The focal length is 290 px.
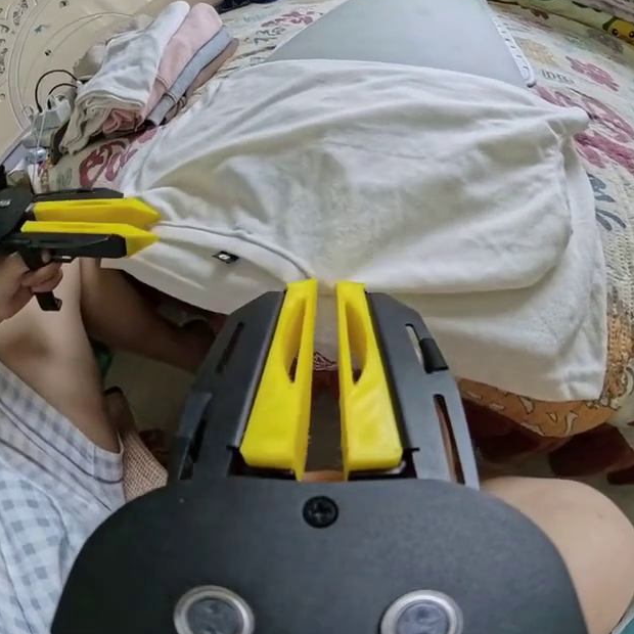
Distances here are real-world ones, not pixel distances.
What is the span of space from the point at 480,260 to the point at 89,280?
0.686 metres

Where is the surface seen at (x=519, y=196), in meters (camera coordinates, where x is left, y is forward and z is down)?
(-0.210, 0.237, -0.119)

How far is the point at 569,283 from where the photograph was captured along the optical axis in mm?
204

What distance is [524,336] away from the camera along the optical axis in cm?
20.1

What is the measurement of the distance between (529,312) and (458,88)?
0.343 m

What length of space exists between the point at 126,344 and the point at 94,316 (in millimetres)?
138

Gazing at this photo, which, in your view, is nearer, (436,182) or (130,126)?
(436,182)

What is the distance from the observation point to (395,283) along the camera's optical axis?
0.230 metres

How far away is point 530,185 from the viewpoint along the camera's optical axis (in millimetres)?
237

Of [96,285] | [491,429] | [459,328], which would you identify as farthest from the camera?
[96,285]

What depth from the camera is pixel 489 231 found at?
0.234 metres

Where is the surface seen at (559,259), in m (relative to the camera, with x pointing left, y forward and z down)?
(-0.231, 0.213, -0.049)

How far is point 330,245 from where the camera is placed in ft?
0.825

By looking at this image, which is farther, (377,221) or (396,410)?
(377,221)

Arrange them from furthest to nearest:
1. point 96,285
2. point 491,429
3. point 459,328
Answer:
1. point 96,285
2. point 491,429
3. point 459,328

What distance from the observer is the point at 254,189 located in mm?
287

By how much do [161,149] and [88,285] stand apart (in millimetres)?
341

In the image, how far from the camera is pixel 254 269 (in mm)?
262

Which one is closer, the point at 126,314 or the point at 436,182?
the point at 436,182

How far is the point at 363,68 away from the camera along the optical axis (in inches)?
13.53

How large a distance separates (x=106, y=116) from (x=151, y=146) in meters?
0.211

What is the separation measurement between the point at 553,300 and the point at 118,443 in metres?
0.651

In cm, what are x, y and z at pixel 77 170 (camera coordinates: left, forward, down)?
(54.1, 45.7, -31.2)
